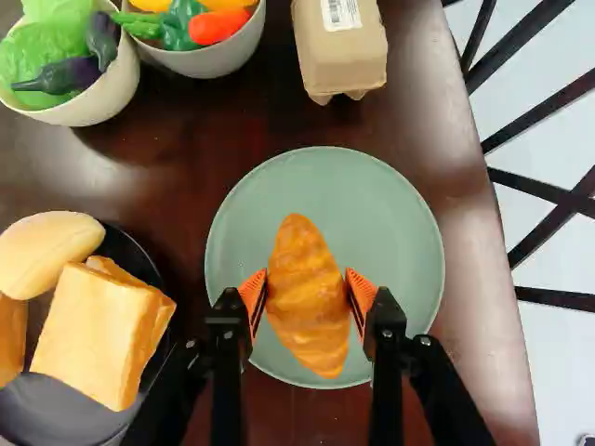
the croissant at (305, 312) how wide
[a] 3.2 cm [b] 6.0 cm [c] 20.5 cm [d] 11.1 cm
b
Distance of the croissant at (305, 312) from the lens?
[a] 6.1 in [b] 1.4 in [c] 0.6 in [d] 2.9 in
a
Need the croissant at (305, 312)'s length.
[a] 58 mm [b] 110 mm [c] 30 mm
b
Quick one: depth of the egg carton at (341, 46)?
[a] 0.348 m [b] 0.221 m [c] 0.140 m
b
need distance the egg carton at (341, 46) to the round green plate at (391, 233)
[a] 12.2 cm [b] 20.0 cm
b
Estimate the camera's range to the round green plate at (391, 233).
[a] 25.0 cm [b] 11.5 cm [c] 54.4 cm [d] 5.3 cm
a
